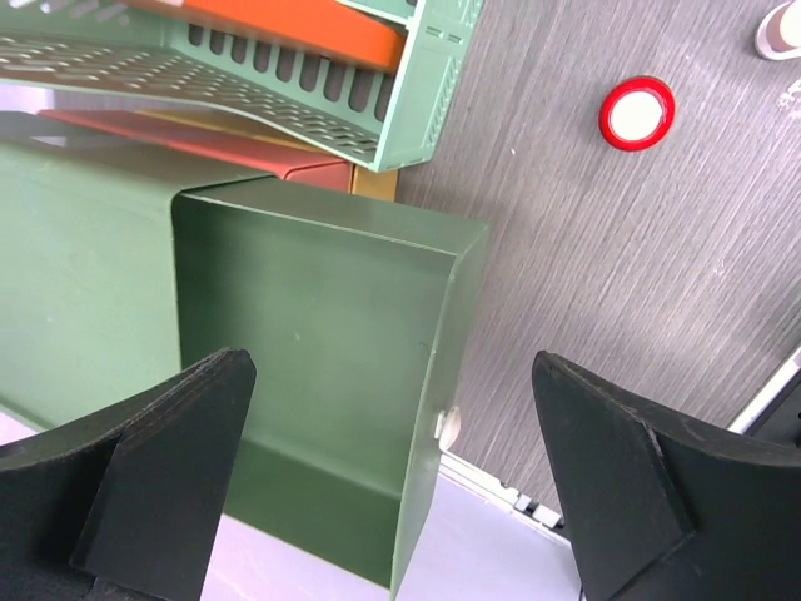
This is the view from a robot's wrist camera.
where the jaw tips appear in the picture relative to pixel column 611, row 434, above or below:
above
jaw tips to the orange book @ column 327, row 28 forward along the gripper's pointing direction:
153 mm
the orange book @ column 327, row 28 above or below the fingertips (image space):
above
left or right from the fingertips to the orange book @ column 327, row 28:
left
